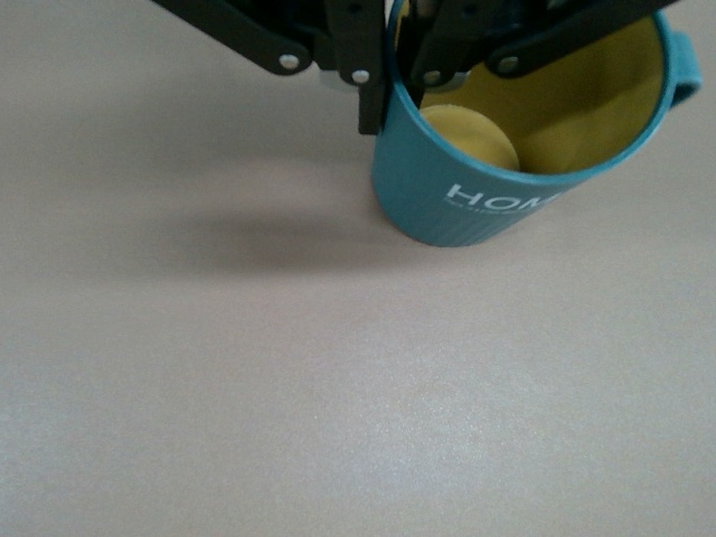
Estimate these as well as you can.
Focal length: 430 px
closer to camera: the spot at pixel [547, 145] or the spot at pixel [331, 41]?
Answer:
the spot at pixel [331, 41]
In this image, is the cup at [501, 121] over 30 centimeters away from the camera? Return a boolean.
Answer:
false
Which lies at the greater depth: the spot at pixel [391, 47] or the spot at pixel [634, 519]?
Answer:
the spot at pixel [634, 519]
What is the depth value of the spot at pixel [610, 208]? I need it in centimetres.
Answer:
21.3 centimeters
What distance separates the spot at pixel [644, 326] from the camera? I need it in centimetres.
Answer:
20.4 centimeters
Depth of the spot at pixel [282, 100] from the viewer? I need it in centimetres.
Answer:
21.7 centimeters
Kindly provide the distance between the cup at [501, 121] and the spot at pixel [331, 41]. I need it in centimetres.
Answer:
12.4 centimeters
